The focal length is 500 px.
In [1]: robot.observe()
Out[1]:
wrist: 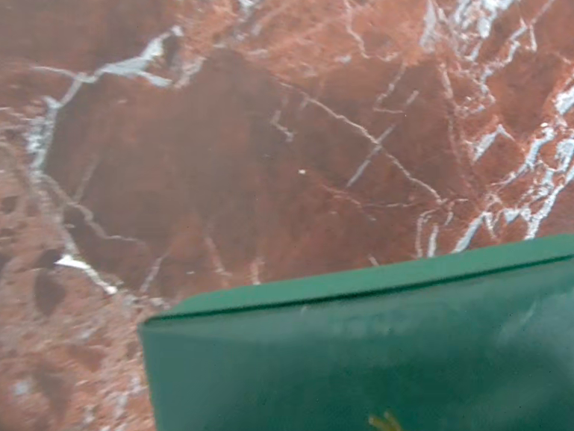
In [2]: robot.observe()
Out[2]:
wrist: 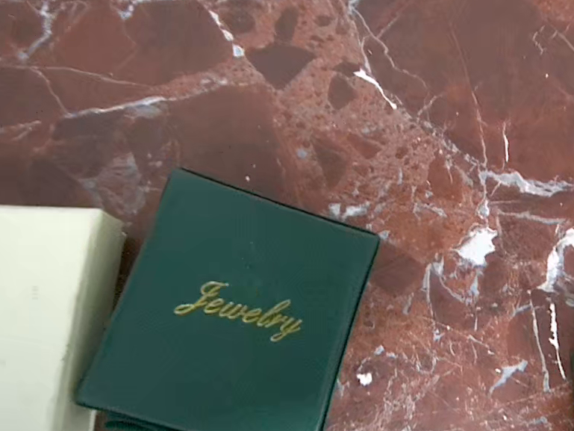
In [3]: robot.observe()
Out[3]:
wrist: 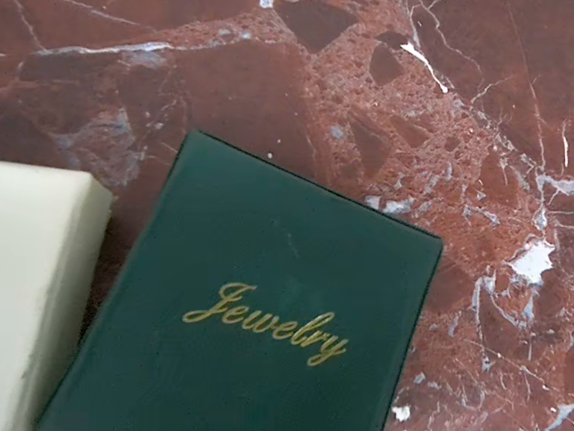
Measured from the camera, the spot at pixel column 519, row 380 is 18.0 cm away.
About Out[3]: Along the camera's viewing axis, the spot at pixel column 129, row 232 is 19.0 cm out.
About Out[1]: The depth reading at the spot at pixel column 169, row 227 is 22.0 cm.
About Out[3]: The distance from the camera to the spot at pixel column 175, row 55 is 20.6 cm.
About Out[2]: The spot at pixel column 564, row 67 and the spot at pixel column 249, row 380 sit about 21.8 cm from each other.
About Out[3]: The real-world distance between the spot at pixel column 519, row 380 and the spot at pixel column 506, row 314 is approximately 2.4 cm.
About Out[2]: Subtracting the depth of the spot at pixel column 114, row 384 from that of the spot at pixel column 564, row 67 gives 5.3 cm.
